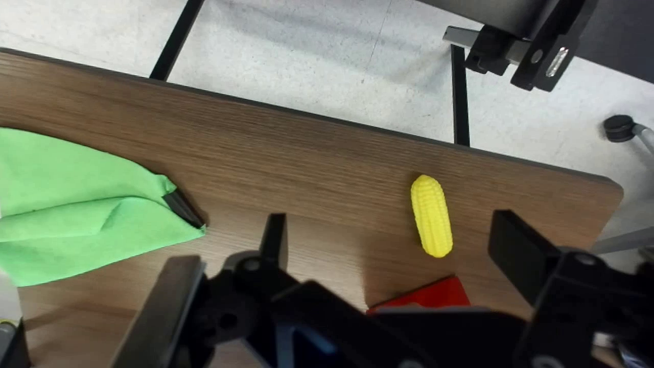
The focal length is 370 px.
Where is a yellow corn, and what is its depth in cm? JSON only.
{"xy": [427, 196], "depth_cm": 36.3}
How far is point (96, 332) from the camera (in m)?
0.496
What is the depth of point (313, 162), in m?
0.379
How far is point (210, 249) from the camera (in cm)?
42.9
